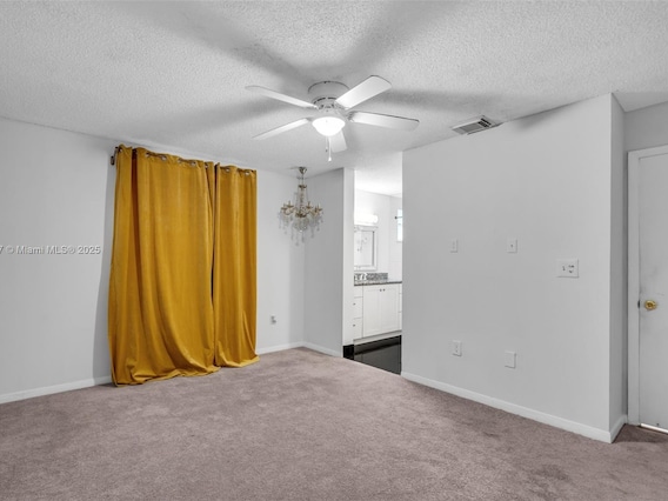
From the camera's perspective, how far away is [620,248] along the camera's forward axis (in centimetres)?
276

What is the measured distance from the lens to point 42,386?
3193mm

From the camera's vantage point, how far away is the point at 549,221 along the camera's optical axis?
2843mm

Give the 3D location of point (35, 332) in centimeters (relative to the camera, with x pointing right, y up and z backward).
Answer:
(-252, -69, -318)

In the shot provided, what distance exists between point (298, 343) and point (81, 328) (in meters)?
2.52

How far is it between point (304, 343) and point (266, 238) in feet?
4.95

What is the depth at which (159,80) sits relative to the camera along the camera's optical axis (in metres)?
2.38

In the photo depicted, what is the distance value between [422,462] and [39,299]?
10.7 ft

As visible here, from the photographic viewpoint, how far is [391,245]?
6790mm

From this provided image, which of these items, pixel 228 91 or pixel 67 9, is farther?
pixel 228 91

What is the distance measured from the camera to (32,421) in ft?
8.76

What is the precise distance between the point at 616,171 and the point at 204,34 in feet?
9.07

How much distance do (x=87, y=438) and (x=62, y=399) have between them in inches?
36.0

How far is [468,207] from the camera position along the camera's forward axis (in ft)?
11.0

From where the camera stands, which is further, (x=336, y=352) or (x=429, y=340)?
(x=336, y=352)

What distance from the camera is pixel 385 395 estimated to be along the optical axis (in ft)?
10.8

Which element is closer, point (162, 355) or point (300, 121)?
point (300, 121)

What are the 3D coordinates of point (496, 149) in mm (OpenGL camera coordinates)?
(1330, 822, -3160)

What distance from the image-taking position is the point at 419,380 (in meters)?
3.68

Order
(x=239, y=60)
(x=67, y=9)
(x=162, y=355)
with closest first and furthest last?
(x=67, y=9) < (x=239, y=60) < (x=162, y=355)

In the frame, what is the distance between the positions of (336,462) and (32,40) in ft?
9.19

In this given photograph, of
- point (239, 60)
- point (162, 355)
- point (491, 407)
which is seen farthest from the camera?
point (162, 355)

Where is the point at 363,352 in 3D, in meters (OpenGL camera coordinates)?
(0.40, -1.36, -5.13)
